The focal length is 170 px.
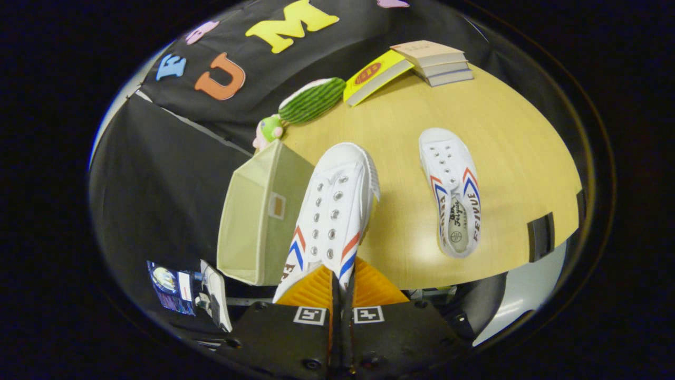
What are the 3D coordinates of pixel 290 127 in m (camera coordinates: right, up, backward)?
(-0.247, 0.350, -0.730)

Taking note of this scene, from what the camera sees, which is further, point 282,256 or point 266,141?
point 266,141

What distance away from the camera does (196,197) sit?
0.795 m

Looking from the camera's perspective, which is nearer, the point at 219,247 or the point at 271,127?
the point at 219,247

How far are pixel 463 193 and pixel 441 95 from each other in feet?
1.194

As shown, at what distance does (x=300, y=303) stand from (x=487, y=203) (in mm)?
288

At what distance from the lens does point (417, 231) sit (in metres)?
0.248

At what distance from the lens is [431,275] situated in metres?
0.199

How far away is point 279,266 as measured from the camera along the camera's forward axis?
0.215 m

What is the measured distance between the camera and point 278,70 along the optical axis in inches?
21.04

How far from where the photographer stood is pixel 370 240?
0.286 metres

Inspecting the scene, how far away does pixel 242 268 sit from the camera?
1.001 feet

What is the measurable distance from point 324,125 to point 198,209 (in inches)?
39.50

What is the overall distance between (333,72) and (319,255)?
80.6cm

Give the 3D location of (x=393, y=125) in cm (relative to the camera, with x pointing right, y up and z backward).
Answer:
(12.8, 18.9, -38.4)

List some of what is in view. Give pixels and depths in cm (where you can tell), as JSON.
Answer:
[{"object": "yellow book", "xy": [376, 74], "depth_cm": 38.5}, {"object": "green striped plush toy", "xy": [310, 101], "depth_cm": 50.1}, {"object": "worktop", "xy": [506, 158]}, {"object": "box", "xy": [258, 221]}, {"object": "shoe", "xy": [335, 211]}]

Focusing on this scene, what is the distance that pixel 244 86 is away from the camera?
1.874 ft
